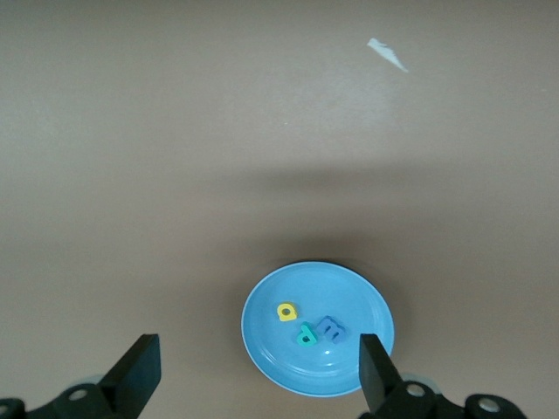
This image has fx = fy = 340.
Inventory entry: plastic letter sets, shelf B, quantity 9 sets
Input: How far ahead of the fingertips is the blue plate at (349, 293), measured along the gripper's pointing direction? In m, please.
Output: 0.269
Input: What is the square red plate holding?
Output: The plate is round and blue; it holds small coloured letters.
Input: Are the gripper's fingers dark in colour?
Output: Yes, they are black.
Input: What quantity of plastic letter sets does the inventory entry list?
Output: The entry lists 9 sets of plastic letters.
Input: Which horizontal and vertical shift centers the end effector on the white scrap at (386, 53)? In m, please.
Output: right by 0.126, then up by 0.221
Input: What's the remaining forward stroke to the white scrap at (386, 53)? In m, please.
Output: 0.230
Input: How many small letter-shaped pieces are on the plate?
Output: There are three letter-shaped pieces on the plate.
Input: From the wrist camera, does the blue plate at (349, 293) show up left or right of the gripper?
Output: right
